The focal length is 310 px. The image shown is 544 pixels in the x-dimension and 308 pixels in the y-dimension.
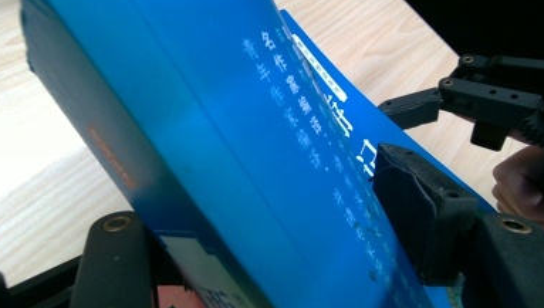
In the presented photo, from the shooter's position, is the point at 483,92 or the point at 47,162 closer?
the point at 483,92

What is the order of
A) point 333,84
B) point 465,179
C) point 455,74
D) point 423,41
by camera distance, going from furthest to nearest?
point 423,41
point 465,179
point 455,74
point 333,84

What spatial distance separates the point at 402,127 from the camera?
0.19m

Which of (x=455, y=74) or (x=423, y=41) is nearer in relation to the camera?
(x=455, y=74)

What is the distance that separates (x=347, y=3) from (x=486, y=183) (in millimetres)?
267

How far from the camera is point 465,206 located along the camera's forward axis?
0.07m

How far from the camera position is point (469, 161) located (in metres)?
0.35

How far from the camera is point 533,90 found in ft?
0.57

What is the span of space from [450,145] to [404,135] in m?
0.21

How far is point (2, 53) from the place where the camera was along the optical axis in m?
0.21

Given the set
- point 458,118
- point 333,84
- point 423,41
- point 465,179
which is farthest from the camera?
point 423,41

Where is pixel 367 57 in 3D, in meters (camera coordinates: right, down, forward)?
(0.110, -0.111, 0.354)

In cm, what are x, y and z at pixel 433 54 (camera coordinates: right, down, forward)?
(21.2, -13.0, 40.2)

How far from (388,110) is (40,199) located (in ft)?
0.73

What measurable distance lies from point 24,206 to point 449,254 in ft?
0.73

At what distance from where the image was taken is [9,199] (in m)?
0.18

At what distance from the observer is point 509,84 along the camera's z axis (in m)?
0.18

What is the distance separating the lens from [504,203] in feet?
0.70

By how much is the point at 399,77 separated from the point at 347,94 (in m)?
0.23

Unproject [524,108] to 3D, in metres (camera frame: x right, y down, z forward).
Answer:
(0.131, -0.024, 0.160)

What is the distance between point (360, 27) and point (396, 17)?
73 millimetres

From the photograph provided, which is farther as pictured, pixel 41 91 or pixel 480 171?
pixel 480 171

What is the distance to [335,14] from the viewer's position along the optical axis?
0.36m
